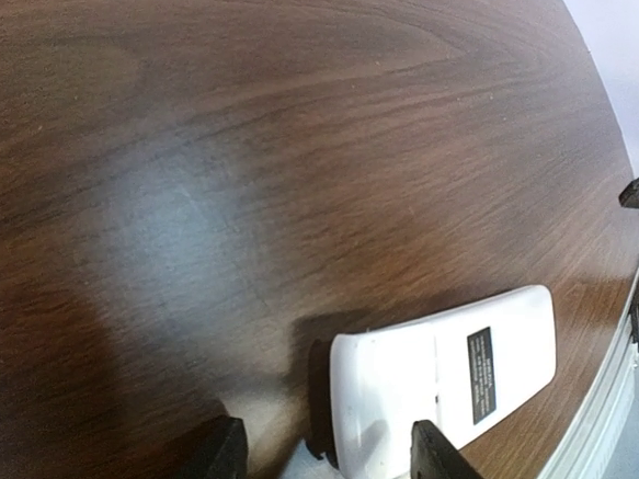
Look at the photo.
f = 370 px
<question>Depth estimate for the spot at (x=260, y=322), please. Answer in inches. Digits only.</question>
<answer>4.1</answer>
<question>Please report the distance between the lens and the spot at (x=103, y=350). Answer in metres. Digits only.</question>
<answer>0.081</answer>
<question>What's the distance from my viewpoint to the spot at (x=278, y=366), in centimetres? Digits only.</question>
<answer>10.6</answer>
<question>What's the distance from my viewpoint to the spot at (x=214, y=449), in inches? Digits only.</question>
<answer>2.9</answer>
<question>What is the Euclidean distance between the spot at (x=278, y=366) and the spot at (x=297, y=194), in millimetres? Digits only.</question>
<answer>54</answer>
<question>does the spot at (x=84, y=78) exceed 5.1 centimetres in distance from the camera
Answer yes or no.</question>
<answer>Yes</answer>
